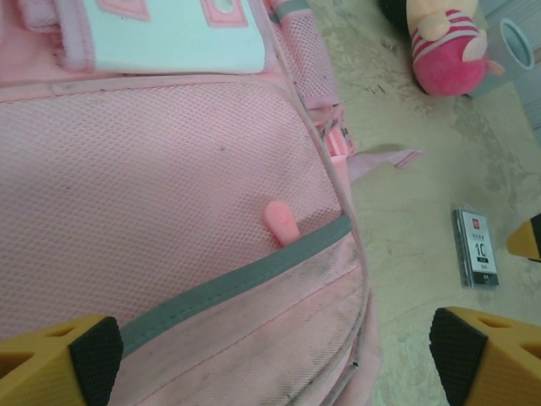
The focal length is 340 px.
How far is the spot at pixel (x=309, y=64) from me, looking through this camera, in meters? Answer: 0.269 m
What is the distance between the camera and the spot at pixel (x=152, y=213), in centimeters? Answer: 13.4 cm
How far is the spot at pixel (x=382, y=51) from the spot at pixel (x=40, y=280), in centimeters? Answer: 41.8 cm
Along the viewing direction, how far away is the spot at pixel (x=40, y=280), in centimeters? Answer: 10.9 cm
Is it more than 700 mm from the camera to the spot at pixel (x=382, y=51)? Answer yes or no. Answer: No
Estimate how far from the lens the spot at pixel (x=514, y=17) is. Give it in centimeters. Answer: 63.3 cm
